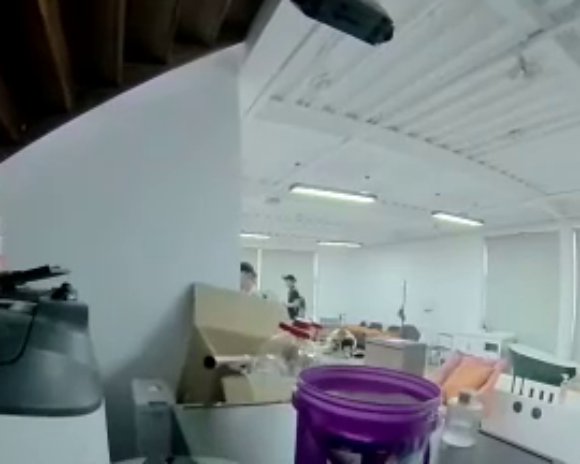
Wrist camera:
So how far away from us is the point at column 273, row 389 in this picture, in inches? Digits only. 34.8
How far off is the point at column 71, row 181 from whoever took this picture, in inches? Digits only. 49.9
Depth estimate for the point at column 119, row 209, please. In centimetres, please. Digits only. 138.0
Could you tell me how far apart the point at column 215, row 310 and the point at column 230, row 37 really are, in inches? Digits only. 58.2
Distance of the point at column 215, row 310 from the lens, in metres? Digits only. 1.477
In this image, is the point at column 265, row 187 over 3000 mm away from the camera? Yep.
